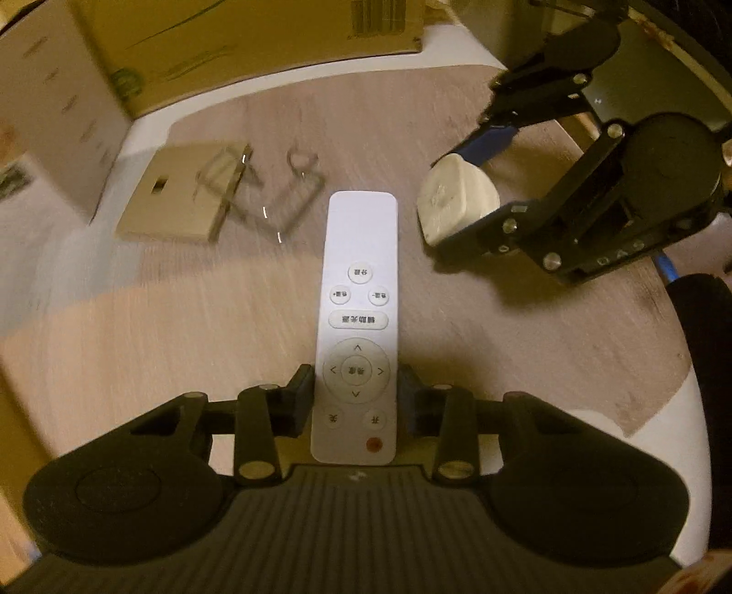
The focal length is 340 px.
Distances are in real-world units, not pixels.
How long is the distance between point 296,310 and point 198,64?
0.26 metres

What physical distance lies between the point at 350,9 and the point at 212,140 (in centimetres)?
17.7

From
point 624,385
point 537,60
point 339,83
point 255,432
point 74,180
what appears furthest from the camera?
point 339,83

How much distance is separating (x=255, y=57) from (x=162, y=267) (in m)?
0.22

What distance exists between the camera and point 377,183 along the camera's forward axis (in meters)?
0.22

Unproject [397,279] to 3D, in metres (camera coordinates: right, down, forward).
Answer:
(0.022, -0.006, 0.190)

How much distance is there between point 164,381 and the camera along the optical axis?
16.6 centimetres

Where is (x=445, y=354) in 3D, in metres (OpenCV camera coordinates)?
(0.046, 0.034, 0.173)

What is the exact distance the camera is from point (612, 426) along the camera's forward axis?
14.9 centimetres

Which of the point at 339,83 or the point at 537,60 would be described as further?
the point at 339,83

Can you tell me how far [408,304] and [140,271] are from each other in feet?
0.57

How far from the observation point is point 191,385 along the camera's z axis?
0.544 feet

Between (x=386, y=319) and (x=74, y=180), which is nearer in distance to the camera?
(x=386, y=319)

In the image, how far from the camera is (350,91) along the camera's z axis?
26.5 cm

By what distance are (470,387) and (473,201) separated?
0.09 metres

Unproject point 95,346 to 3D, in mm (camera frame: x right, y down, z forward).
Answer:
(-172, 37, 174)

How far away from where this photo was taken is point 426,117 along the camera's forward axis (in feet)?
0.82

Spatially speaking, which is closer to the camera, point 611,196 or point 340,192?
point 611,196

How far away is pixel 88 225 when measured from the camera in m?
0.21

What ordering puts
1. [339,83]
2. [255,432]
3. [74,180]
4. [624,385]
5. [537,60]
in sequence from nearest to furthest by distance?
[255,432], [537,60], [624,385], [74,180], [339,83]

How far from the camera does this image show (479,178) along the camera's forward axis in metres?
0.16

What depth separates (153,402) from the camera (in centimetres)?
16.1

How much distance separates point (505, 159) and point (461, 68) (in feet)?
0.44
